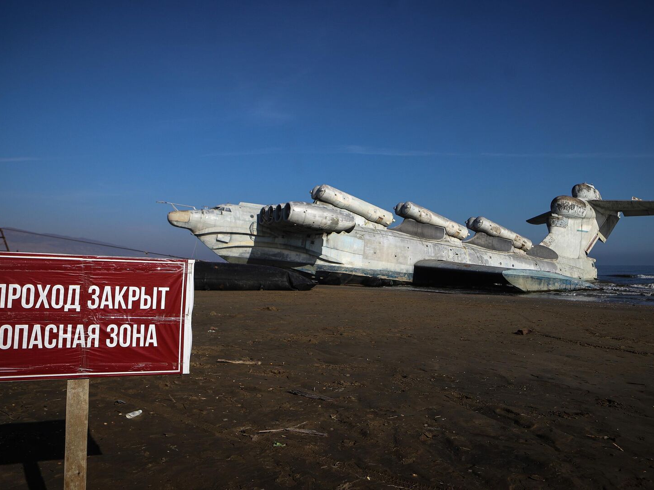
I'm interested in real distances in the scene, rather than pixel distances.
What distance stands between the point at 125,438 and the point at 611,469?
3.12m

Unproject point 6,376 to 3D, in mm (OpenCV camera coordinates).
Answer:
(-1491, 617, 2178)

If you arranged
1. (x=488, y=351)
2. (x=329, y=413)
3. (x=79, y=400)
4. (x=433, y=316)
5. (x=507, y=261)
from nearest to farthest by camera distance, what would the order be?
(x=79, y=400) → (x=329, y=413) → (x=488, y=351) → (x=433, y=316) → (x=507, y=261)

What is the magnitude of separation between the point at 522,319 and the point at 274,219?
34.2ft

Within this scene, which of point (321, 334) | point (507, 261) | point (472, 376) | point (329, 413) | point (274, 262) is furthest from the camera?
point (507, 261)

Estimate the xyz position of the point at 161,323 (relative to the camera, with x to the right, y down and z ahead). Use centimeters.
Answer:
(-87, 42, 241)

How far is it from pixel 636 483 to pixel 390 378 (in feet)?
7.76

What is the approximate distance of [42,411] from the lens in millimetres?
3554

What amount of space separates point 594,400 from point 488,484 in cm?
203

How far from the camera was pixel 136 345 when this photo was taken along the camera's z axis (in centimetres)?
237

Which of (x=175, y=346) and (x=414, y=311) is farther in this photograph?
(x=414, y=311)

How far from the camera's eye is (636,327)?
8118 mm

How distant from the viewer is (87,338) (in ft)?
7.54

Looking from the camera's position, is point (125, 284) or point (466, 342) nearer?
point (125, 284)

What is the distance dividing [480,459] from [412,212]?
66.6 feet

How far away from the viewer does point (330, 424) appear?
3.26 meters

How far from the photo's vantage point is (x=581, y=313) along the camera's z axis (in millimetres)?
10148

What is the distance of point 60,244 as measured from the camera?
13703 mm

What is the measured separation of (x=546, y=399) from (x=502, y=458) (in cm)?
142

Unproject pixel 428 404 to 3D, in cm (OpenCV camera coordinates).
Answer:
(88, 137, 372)

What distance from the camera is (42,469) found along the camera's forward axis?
2675mm

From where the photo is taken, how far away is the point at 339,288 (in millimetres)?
17077

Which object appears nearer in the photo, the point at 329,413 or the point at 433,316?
the point at 329,413
